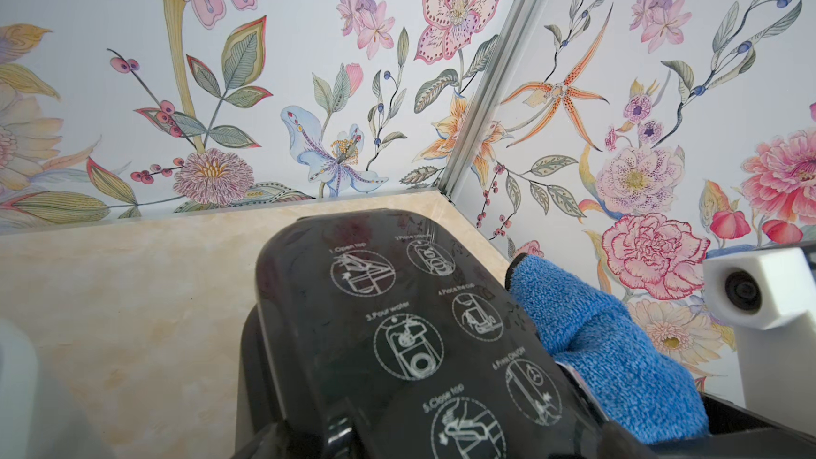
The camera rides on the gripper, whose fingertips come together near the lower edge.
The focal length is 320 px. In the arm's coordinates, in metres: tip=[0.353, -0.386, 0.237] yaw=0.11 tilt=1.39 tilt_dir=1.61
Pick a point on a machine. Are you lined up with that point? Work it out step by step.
Machine: at (428, 390)
Going straight down, the gripper lands at: (444, 441)
Error right in the picture ≈ -0.011 m
Error up in the picture ≈ 0.005 m
Picture right, in the arm's axes = (cos(yaw), sin(yaw)) = (cos(0.11), sin(0.11)) = (0.994, 0.110)
Picture up, in the arm's axes = (-sin(yaw), cos(yaw)) = (-0.110, 0.994)
Move = error right × picture right + error up × picture up = -0.011 × (0.994, 0.110) + 0.005 × (-0.110, 0.994) = (-0.011, 0.004) m
New position = tip + move = (0.353, -0.386) + (-0.011, 0.004) = (0.342, -0.382) m
Distance to move = √((-0.011)² + 0.004²) = 0.012 m
Lined up (within 0.02 m)? 0.012 < 0.02, so yes
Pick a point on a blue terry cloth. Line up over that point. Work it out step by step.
Blue terry cloth: at (644, 388)
Going straight down, the gripper lands at: (444, 441)
Error right in the picture ≈ 0.085 m
Error up in the picture ≈ 0.030 m
Picture right, in the arm's axes = (cos(yaw), sin(yaw)) = (cos(0.11), sin(0.11)) = (0.994, 0.110)
Picture up, in the arm's axes = (-sin(yaw), cos(yaw)) = (-0.110, 0.994)
Move = error right × picture right + error up × picture up = 0.085 × (0.994, 0.110) + 0.030 × (-0.110, 0.994) = (0.081, 0.039) m
New position = tip + move = (0.353, -0.386) + (0.081, 0.039) = (0.434, -0.347) m
Distance to move = √(0.081² + 0.039²) = 0.090 m
Lined up before the move (within 0.02 m)? 0.090 ≥ 0.02, so no
